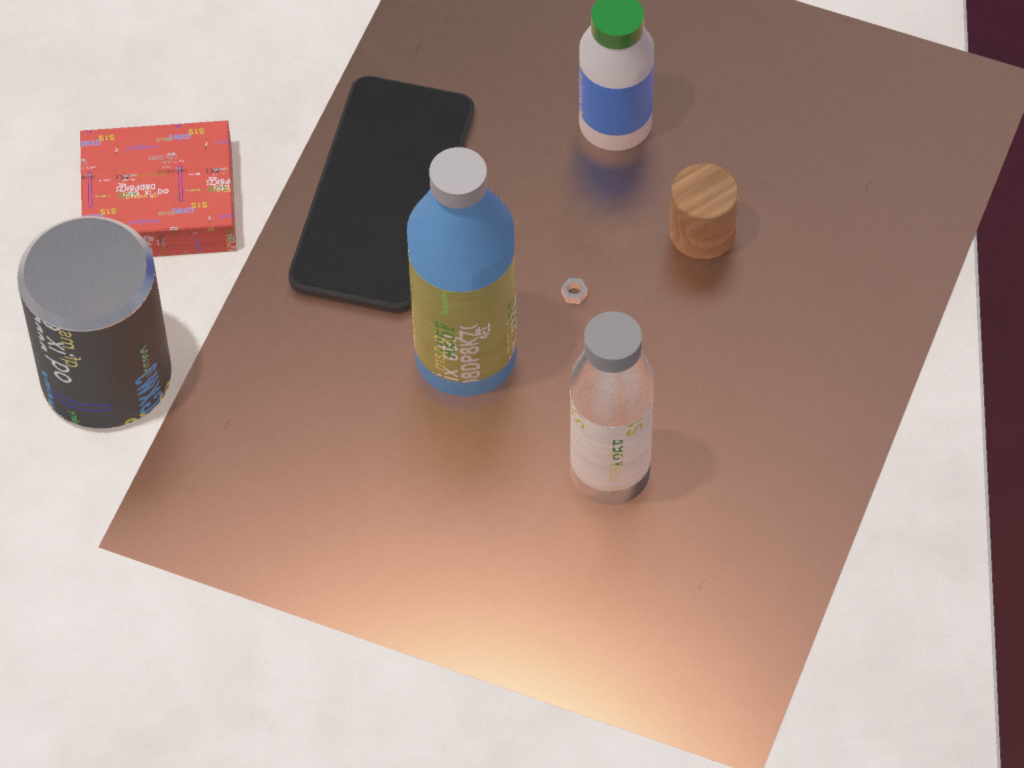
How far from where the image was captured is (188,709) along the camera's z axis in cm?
199.1

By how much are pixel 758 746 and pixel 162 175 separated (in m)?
0.483

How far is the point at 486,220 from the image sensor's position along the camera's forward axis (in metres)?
1.974

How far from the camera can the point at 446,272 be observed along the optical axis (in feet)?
6.517

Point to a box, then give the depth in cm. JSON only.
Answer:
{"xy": [163, 184], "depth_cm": 213.7}

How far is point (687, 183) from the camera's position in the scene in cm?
211.4

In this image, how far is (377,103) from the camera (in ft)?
7.180

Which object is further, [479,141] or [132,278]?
[479,141]

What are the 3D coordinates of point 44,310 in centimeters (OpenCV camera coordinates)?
(-25.0, -3.9, 199.5)

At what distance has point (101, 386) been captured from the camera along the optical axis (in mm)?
2040

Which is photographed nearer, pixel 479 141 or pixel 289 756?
pixel 289 756

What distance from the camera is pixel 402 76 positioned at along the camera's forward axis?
2.209 metres

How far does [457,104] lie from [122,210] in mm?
209

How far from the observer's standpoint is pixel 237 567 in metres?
2.035

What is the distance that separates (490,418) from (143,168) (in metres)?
0.253

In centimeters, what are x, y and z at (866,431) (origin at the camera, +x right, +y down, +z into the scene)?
(19.7, 2.6, 207.6)

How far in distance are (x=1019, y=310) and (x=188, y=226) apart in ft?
4.098

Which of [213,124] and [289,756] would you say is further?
[213,124]
